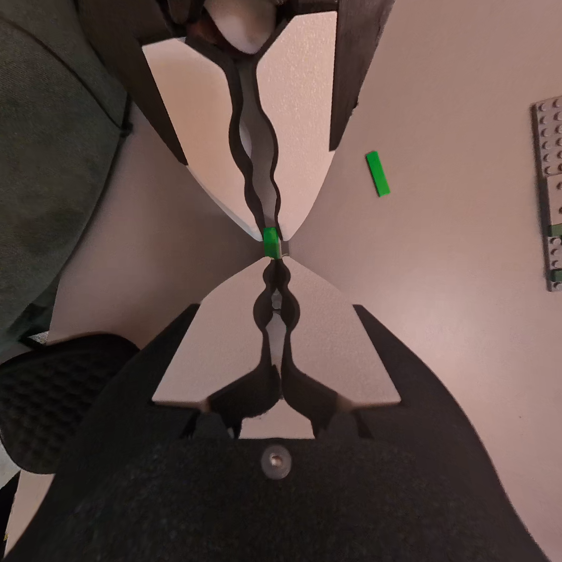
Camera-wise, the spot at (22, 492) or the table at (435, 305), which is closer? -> the table at (435, 305)
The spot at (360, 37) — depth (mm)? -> around 81 mm
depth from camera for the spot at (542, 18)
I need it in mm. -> around 168 mm
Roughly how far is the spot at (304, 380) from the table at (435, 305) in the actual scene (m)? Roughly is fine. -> around 0.18 m
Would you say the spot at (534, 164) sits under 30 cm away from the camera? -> yes
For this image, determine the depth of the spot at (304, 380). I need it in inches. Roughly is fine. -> around 3 in
